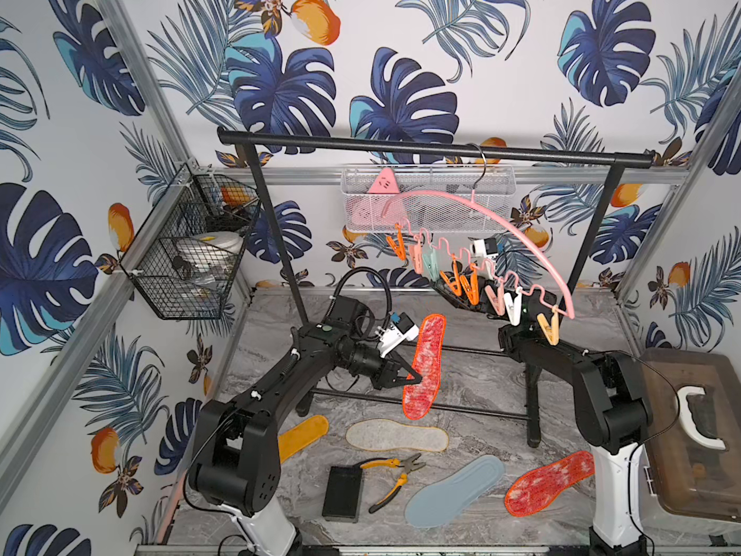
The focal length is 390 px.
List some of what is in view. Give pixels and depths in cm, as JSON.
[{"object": "beige yellow-edged insole", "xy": [371, 435], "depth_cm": 93.0}, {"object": "yellow handled pliers", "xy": [410, 463], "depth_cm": 88.4}, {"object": "small black box", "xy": [341, 502], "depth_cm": 80.8}, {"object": "black wire basket", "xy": [181, 258], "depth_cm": 85.7}, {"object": "white bowl in basket", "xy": [213, 252], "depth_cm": 81.3}]
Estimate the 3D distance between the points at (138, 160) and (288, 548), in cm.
79.7
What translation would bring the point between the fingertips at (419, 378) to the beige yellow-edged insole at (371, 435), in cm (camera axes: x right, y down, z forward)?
-11.3, 14.7, 12.0
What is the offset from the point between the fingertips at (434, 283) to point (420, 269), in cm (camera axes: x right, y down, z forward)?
-2.7, -3.0, 2.3
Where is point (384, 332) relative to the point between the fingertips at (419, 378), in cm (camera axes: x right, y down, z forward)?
-6.8, -9.5, -5.9
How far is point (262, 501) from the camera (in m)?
0.494
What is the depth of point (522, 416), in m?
0.965
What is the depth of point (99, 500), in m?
0.691
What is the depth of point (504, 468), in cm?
88.4
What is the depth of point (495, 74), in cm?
80.2
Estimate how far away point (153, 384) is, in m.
0.839
